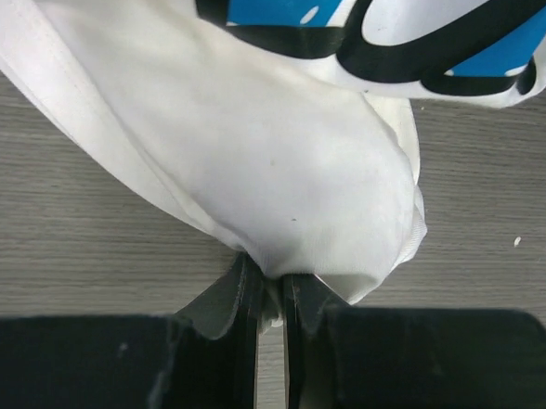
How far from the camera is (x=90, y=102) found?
134 mm

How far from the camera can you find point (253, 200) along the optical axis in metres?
0.141

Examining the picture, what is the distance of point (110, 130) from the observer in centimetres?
13.8

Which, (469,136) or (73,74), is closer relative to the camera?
(73,74)

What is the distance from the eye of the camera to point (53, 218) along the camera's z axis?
5.77 inches

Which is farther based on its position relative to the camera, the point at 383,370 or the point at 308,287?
the point at 308,287

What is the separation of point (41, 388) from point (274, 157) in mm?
120

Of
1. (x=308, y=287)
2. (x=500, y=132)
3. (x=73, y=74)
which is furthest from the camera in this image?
(x=500, y=132)

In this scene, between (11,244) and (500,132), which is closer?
(11,244)

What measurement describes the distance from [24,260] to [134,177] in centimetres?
5.8

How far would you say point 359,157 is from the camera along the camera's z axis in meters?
0.145

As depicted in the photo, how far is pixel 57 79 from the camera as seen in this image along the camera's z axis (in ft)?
0.426

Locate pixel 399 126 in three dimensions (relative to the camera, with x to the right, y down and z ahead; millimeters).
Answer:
(54, -33, 156)

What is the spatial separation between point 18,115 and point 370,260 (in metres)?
0.143

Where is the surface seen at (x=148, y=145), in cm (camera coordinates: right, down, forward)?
(-4.8, -2.3, 14.0)

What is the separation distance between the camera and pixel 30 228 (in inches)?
5.75

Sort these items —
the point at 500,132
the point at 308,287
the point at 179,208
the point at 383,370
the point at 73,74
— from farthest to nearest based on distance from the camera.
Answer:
the point at 500,132 > the point at 179,208 > the point at 73,74 > the point at 308,287 > the point at 383,370

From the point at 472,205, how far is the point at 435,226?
22 mm

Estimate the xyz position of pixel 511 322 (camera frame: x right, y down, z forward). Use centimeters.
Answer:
(2.3, 1.1, 3.4)

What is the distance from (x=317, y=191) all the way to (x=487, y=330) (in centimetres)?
10.9

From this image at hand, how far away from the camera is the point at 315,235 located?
0.138 meters

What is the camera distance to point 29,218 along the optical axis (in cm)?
14.5

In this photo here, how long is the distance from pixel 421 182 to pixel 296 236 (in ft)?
0.243
